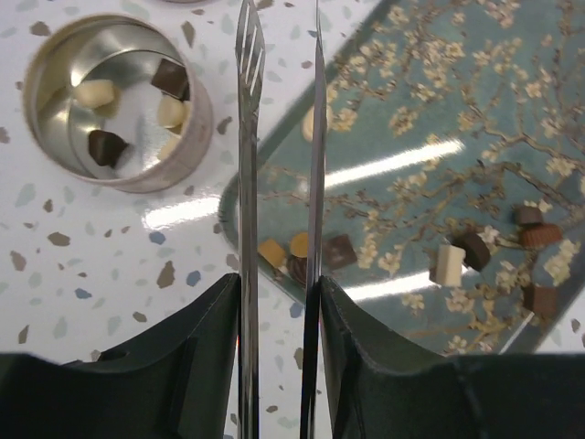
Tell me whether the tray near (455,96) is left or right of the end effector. Right
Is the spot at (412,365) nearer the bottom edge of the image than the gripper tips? Yes
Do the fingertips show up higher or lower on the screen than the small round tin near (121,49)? Lower
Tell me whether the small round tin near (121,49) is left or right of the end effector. Left
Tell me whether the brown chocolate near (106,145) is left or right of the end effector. Left
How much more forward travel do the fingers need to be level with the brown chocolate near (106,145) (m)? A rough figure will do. 0.17 m
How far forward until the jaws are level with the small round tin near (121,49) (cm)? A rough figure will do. 25 cm
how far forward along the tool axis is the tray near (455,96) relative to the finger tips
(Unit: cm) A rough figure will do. 23 cm
